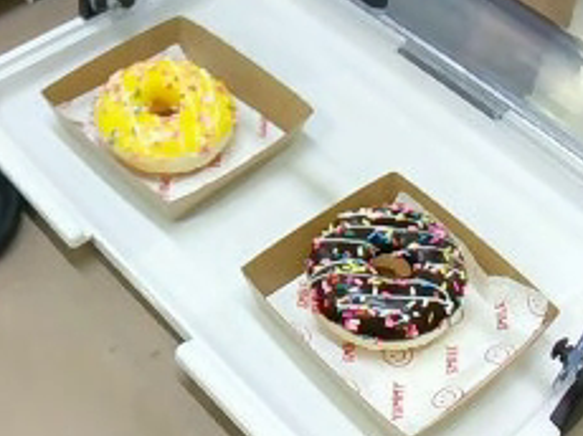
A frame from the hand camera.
Q: Were the donut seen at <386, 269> exchanged with an item placed at the very middle of the picture, in which direction, left or right, would the item be carried?
A. left
B. right
A: B
Q: Hit the donut from its left side, as seen in the image: would it move toward the picture's middle?
A. no
B. yes
A: A
Q: If the photo were rotated 90 degrees clockwise, which would be further left: the brown cardboard square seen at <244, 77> or the donut?
A. the brown cardboard square
B. the donut
A: B
Q: Should a centred tool travel towards or away from the right side of the frame to grab the white tray seen at <487, 168>?
A. towards
B. away from
A: A
Q: Suppose the picture is drawn on a screen starting at its bottom row. Which shows up first, the donut or the brown cardboard square?
A. the brown cardboard square
B. the donut
A: B
